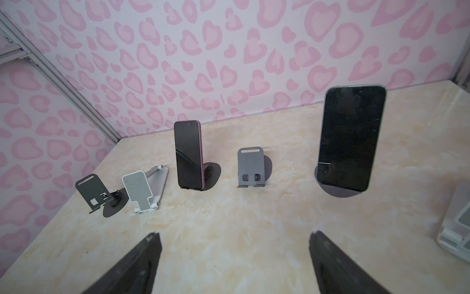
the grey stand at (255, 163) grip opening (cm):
8.2
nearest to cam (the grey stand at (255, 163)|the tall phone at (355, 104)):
tall phone
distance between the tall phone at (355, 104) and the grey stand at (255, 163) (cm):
19.7
